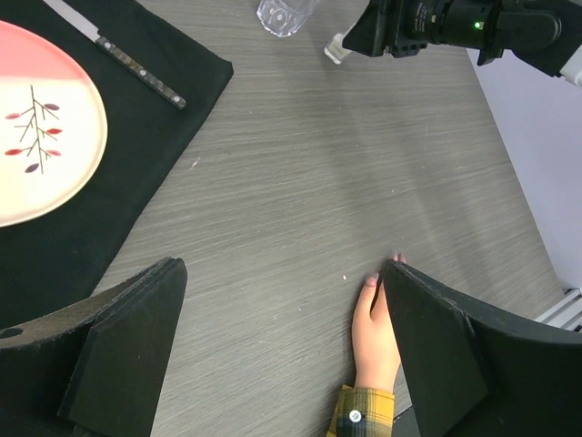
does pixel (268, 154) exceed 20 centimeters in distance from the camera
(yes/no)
Yes

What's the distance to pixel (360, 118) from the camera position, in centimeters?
~56.7 centimeters

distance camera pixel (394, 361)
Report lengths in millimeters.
~434 millimeters

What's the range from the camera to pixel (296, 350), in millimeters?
~415 millimeters

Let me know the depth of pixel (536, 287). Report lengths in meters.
~0.677 meters

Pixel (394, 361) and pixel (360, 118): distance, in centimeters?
~36.0 centimeters

